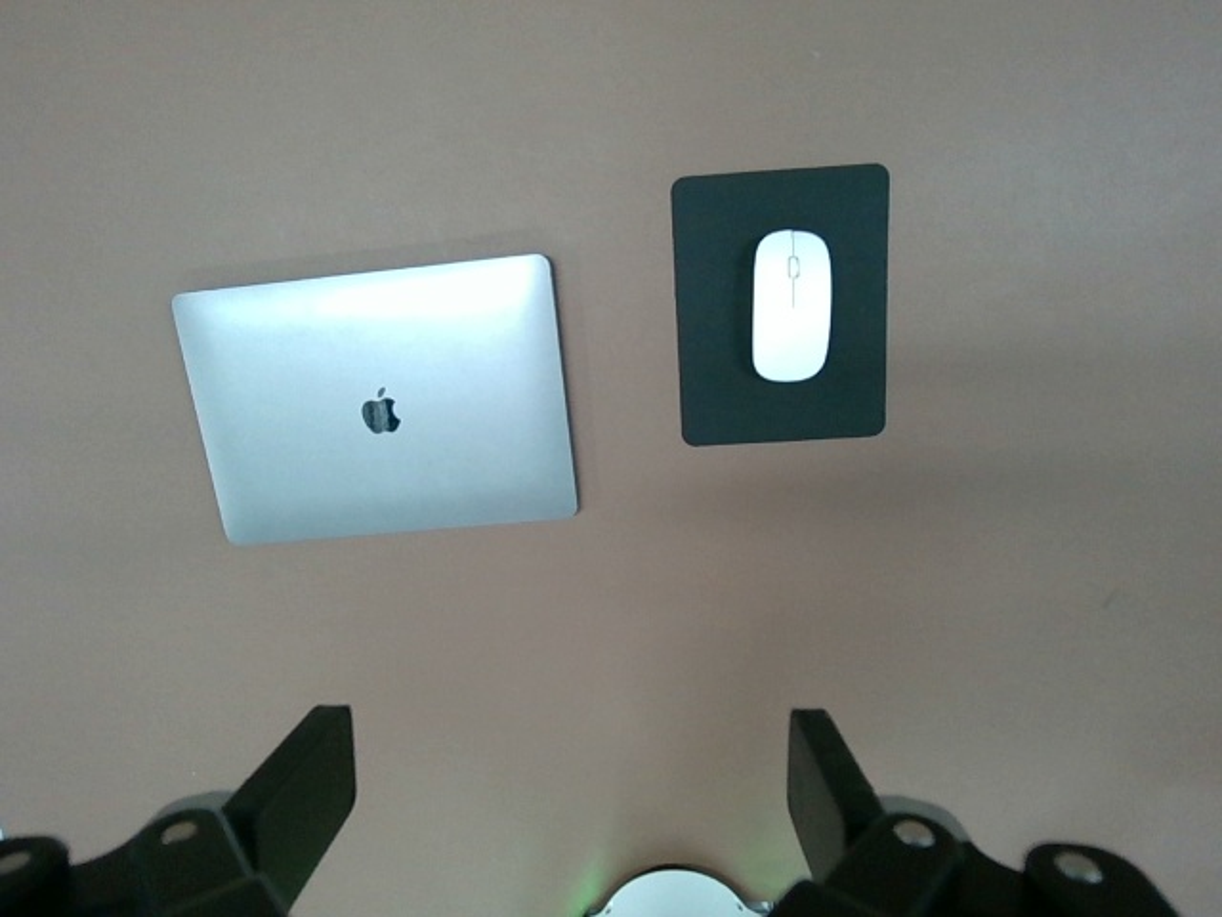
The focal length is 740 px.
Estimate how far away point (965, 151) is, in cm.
54.9
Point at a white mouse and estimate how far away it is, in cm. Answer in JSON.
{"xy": [793, 304], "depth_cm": 55.4}
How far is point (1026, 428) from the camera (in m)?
0.60
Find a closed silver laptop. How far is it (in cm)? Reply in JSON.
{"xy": [377, 400], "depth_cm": 59.7}
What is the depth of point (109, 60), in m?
0.55
